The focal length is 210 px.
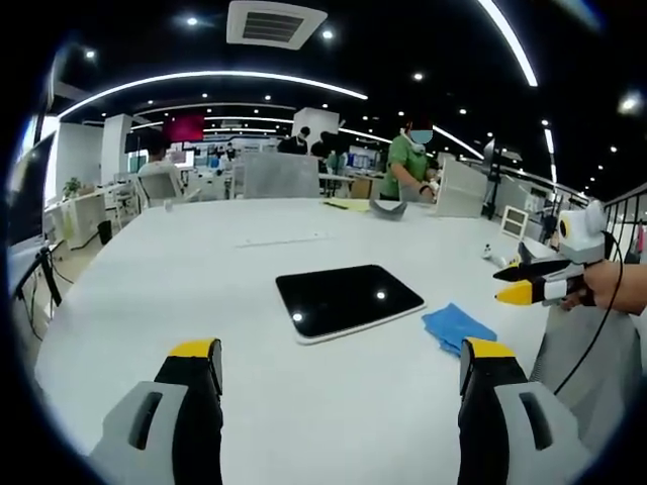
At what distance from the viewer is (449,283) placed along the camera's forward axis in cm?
43.4

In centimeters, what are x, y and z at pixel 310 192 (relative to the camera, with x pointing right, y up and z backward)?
(-14.7, 32.5, -124.2)

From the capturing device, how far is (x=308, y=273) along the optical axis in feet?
1.33

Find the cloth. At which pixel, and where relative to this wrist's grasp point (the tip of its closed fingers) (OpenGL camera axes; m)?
(457, 327), offset (0.194, -0.076, -0.157)

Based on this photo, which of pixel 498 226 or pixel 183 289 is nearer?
pixel 183 289

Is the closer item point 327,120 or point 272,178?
point 272,178

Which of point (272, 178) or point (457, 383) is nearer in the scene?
point (457, 383)

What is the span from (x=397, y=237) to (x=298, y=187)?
2.386 feet

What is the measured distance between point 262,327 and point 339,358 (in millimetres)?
110

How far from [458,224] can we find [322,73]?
4.23 meters

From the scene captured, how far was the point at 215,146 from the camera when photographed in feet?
17.53

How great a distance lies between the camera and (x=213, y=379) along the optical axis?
6.9 centimetres

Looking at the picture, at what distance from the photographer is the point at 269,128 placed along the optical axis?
5730mm

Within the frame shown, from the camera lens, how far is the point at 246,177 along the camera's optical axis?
1.02m

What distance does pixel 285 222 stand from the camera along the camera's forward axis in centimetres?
70.6

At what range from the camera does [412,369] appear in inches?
8.69

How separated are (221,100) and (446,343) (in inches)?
243.45

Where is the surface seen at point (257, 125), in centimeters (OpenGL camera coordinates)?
(-244.3, 378.9, -560.1)
